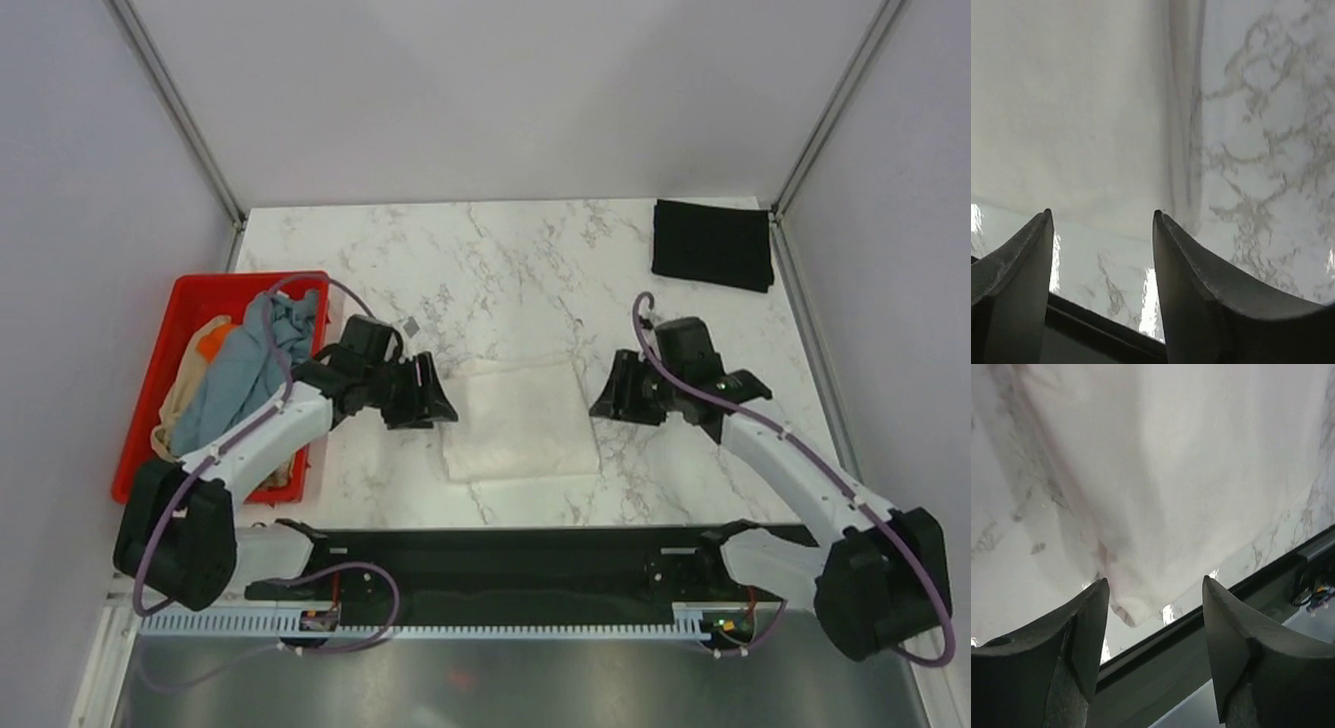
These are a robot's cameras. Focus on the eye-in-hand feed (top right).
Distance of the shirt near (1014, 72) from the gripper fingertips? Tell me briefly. About 116 millimeters straight-line.
